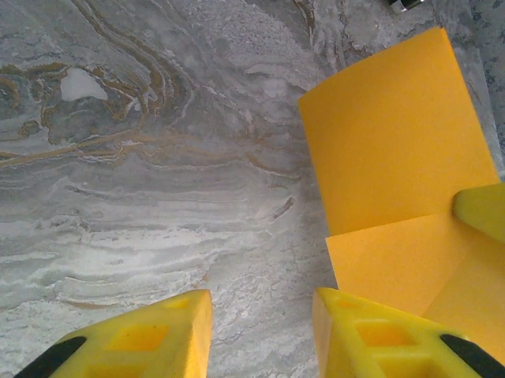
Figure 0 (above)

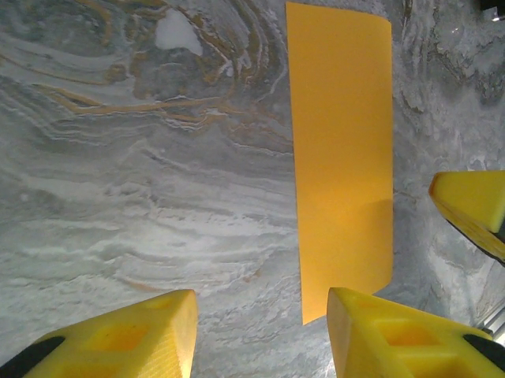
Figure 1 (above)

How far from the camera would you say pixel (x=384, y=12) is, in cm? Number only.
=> 22.3
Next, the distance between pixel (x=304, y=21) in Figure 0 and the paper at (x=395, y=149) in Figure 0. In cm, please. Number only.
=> 15.5
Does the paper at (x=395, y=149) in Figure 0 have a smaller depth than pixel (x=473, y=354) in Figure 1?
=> no
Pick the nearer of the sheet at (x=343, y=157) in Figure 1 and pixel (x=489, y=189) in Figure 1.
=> pixel (x=489, y=189) in Figure 1
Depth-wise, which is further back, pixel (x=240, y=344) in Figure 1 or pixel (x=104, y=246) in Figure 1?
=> pixel (x=240, y=344) in Figure 1
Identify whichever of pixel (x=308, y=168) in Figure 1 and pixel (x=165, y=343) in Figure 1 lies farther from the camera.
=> pixel (x=308, y=168) in Figure 1
